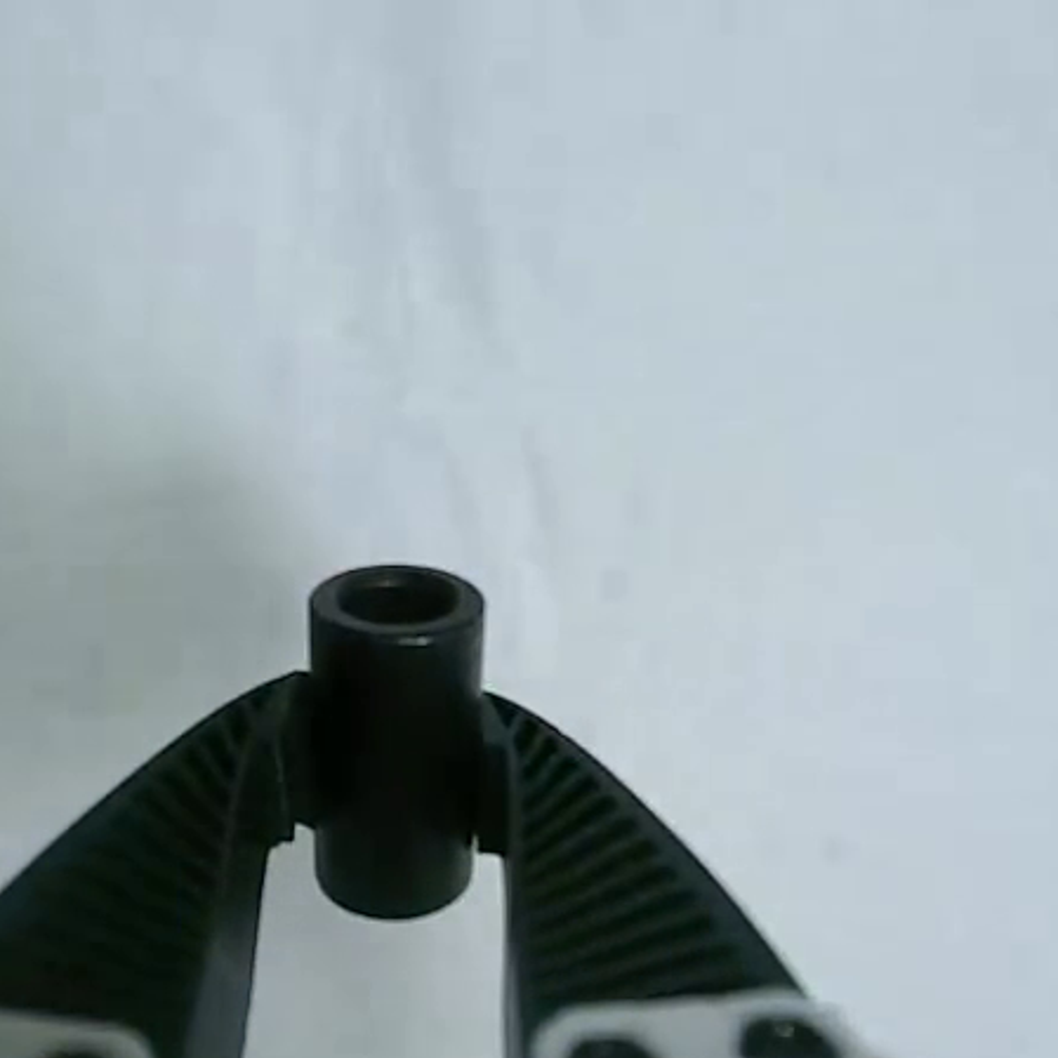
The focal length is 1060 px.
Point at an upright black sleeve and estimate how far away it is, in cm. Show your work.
Pixel: (397, 734)
Edges: (405, 566), (405, 920)
Span in the image = 920 - 566 = 354 px
Physical span ≈ 4.4 cm
Depth = focal length · physical span / span in the image = 1060 · 4.4 / 354 = 13.2 cm
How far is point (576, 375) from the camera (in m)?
0.159
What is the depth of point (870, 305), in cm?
15.6
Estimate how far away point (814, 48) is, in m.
0.150
